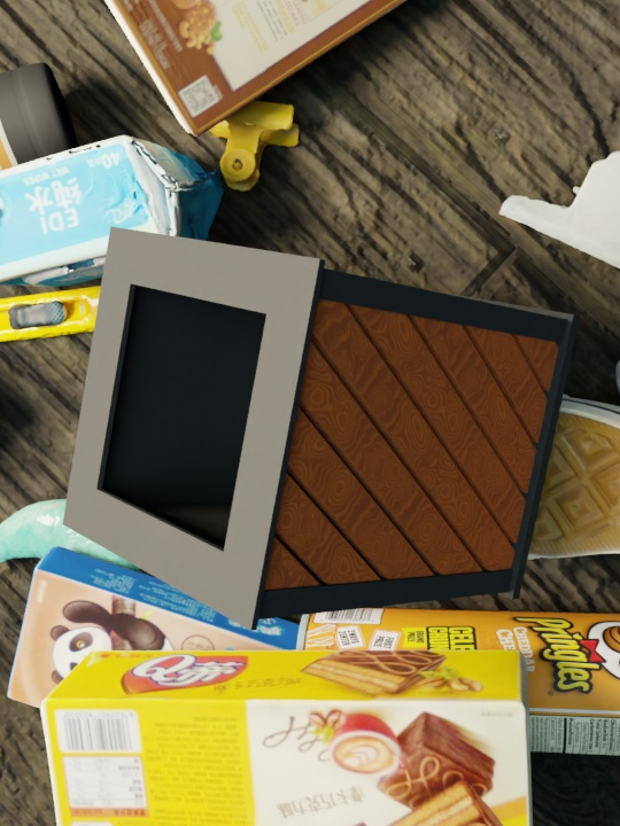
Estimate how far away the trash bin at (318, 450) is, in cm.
49.3
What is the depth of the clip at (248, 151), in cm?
58.8
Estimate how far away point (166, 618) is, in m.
0.577
